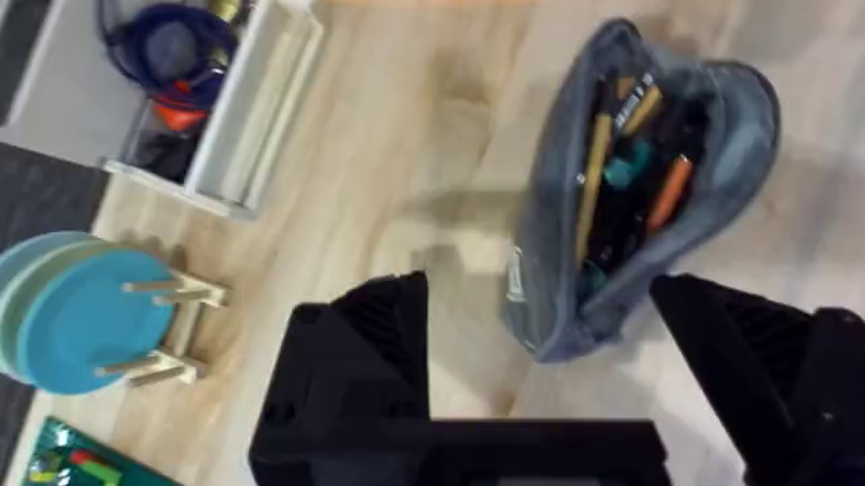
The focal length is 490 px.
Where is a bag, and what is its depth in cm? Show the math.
Position in the image: (562, 324)
Edges: (533, 172), (707, 237)
Apparent size = sqrt((707 - 533)**2 + (237 - 172)**2) = 186 px
Physical size ~ 10.5 cm
Depth = focal length * physical size / apparent size = 490 * 10.5 / 186 = 27.7 cm
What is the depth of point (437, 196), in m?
0.396
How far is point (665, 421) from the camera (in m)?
0.359
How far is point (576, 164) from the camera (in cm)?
29.2
